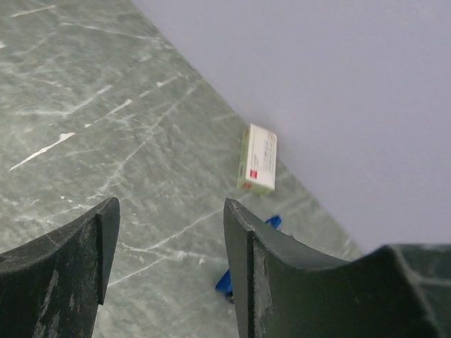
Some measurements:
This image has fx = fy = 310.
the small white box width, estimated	6.1 centimeters
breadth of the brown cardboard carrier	not in the image
